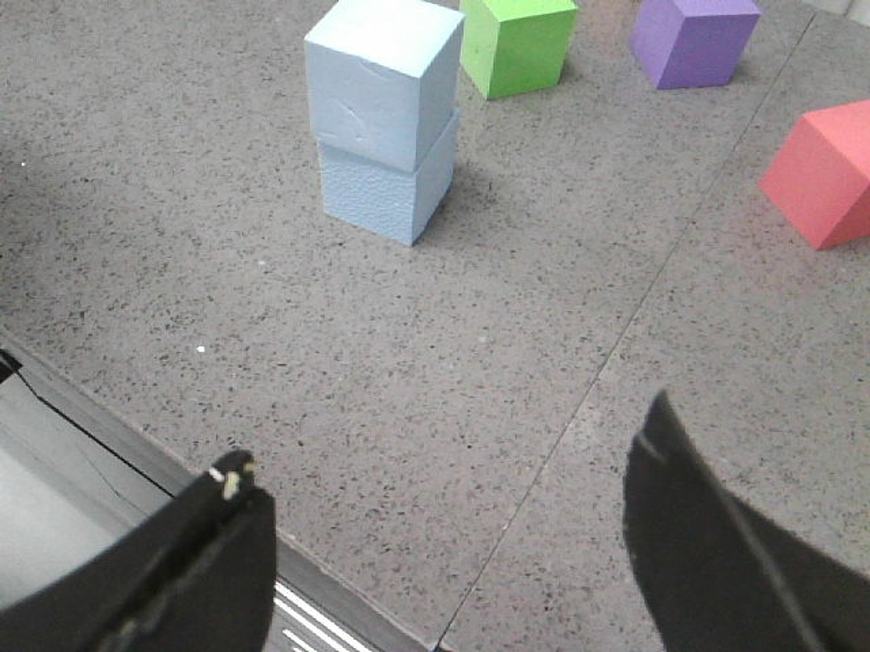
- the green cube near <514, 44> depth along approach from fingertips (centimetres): 39.6
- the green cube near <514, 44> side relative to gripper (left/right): right
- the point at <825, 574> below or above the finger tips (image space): below
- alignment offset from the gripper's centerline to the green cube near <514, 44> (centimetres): 5.1 to the right / 8.0 up
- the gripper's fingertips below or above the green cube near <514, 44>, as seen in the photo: below
